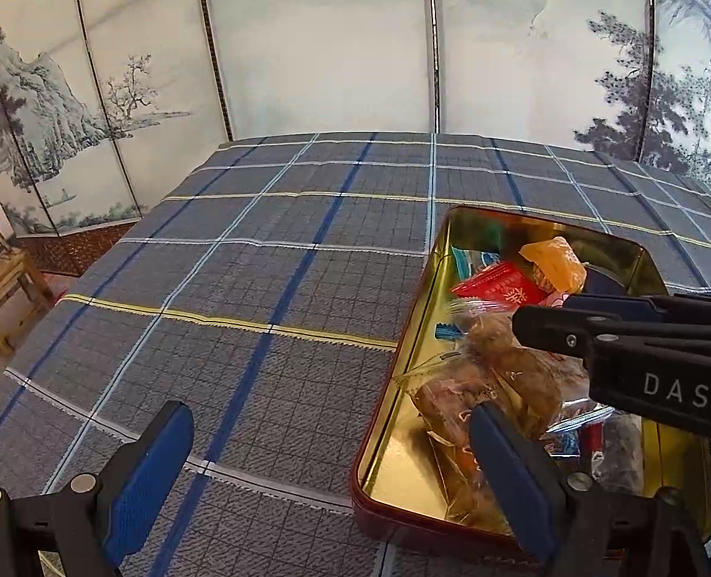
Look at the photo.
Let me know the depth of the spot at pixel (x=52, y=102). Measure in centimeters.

Around 82.9cm.

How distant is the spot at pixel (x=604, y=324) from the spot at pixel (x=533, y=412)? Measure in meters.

It comes to 0.067m.

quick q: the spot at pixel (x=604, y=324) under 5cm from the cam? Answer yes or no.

No.

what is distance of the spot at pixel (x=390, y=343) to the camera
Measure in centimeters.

The spot at pixel (x=390, y=343) sits about 24.4cm away.

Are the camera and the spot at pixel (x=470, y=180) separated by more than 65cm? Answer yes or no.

No.

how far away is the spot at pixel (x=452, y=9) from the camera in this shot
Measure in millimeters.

Depth: 572mm.

